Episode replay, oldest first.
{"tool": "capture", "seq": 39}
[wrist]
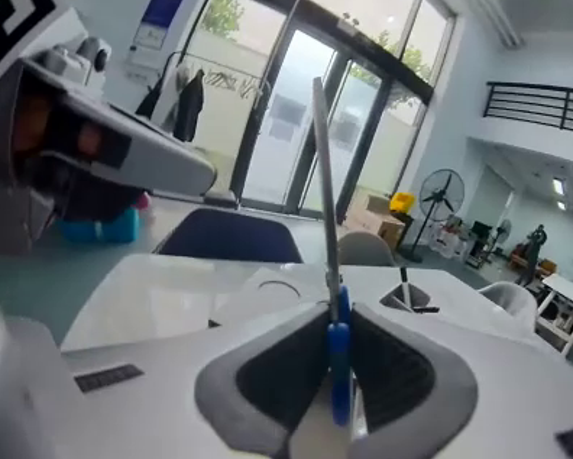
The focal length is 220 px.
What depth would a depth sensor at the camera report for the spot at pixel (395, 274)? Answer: About 67 centimeters
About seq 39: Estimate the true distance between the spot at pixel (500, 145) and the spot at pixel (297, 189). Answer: About 362 centimeters
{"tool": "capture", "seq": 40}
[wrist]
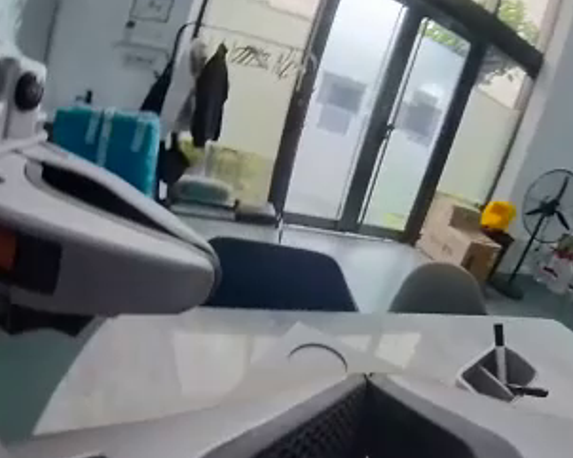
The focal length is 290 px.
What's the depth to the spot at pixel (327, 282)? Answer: About 57 centimeters
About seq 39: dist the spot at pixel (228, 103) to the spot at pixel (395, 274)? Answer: About 245 centimeters
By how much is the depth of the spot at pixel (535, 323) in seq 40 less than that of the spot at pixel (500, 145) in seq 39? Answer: 181 centimeters
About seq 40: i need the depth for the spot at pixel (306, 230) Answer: About 280 centimeters
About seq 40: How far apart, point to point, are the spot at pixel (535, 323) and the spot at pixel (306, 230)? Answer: About 228 centimeters
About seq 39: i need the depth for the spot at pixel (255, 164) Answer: About 264 centimeters
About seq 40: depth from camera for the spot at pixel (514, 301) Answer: About 219 centimeters
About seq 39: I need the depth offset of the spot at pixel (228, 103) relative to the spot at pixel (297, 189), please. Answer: About -66 centimeters
